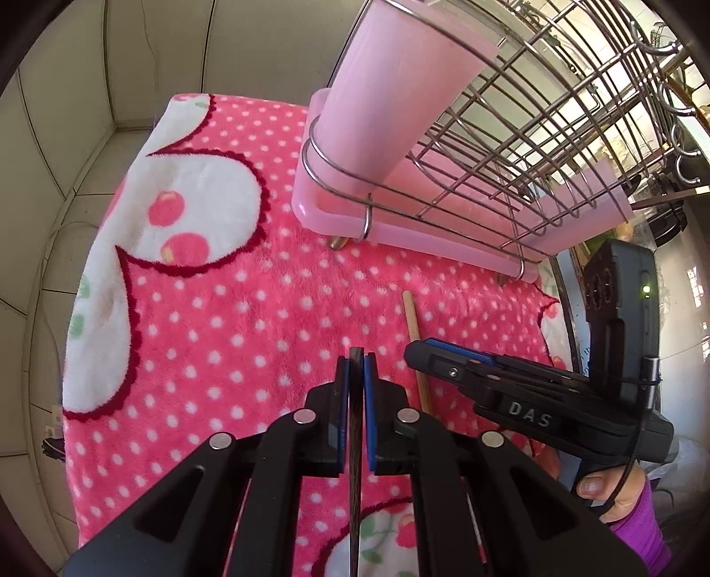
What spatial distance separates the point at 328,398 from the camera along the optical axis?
0.090 meters

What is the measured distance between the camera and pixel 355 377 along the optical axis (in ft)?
0.385

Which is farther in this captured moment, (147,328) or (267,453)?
(147,328)

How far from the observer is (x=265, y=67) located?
55.5cm

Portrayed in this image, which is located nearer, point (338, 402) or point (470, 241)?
point (338, 402)

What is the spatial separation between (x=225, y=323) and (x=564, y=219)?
281 millimetres

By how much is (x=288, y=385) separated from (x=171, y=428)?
7.9 cm

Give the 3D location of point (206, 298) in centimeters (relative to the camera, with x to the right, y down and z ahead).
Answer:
(-9.2, 0.4, 15.2)

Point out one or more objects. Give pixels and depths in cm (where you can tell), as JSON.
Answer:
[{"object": "tall pink plastic utensil holder", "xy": [400, 84], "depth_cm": 9.2}, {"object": "pale pink plastic drip tray", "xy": [400, 231], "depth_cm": 18.6}, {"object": "purple sleeve", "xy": [639, 537]}, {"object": "thin dark chopstick", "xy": [355, 466], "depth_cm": 11.0}]

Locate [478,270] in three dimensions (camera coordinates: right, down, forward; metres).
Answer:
(0.124, -0.022, 0.258)

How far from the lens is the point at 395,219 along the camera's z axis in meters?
0.185

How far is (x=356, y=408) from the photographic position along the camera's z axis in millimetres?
115

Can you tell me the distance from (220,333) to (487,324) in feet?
0.735

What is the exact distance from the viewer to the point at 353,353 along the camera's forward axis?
12.5 cm

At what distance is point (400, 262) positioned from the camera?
0.712 ft

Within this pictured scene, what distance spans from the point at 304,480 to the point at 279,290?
0.120m

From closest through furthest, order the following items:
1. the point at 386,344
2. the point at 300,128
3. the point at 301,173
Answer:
the point at 301,173
the point at 386,344
the point at 300,128

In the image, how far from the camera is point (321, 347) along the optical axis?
17.1 cm
